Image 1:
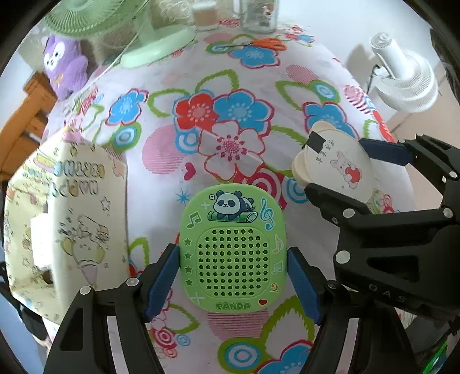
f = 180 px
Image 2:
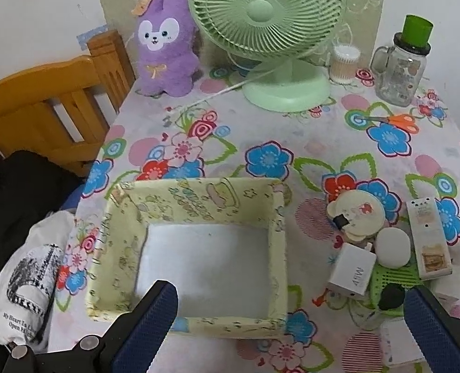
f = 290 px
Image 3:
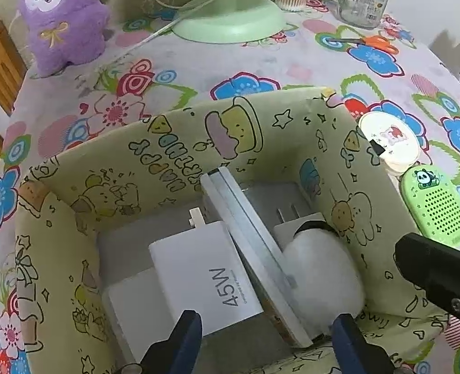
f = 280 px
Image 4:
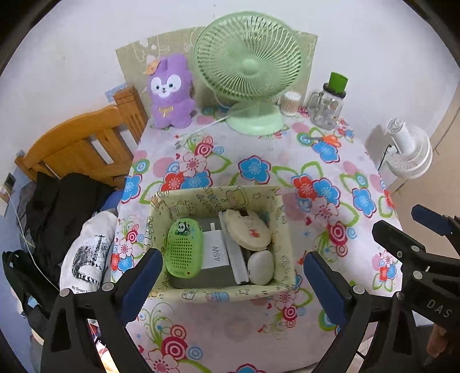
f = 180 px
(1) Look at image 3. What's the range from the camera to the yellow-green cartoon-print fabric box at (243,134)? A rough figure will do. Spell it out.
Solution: one hundred seventy-two millimetres
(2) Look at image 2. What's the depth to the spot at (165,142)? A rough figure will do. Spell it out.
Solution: four hundred ninety-three millimetres
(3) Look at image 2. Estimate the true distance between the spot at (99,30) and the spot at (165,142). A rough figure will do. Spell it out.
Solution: three hundred fifty-three millimetres
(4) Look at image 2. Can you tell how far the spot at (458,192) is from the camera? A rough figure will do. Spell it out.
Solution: three hundred fifty-four millimetres
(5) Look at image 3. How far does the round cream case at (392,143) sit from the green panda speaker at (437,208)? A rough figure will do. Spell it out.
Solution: eighty millimetres
